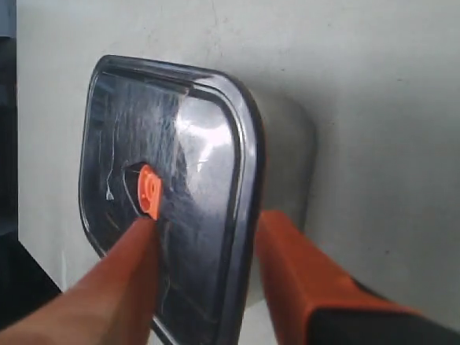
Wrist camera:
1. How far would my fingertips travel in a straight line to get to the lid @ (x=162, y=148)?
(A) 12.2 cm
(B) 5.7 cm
(A) 12.2 cm
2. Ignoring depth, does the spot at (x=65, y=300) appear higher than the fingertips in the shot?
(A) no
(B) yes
(A) no
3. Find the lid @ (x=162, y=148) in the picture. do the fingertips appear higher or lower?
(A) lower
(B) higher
(A) lower
